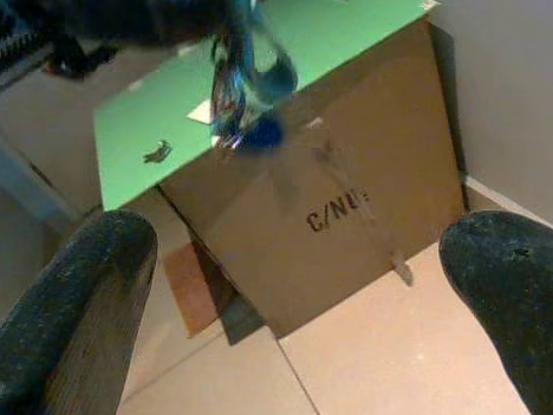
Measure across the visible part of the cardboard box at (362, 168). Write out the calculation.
Actual span ≈ 49.5 cm
Edge pixels: (218, 261), (446, 115)
Apparent span = √((446 − 218)² + (261 − 115)²) = 271 px
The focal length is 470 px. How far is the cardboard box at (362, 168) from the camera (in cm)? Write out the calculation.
Depth = focal length × actual span ÷ apparent span = 470 × 49.5 ÷ 271 = 85.8 cm
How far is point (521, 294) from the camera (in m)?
0.08
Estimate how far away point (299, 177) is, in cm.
83.4
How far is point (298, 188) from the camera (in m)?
0.84
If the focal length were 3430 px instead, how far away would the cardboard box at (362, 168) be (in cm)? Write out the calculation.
Depth = focal length × actual span ÷ apparent span = 3430 × 49.5 ÷ 271 = 626.5 cm
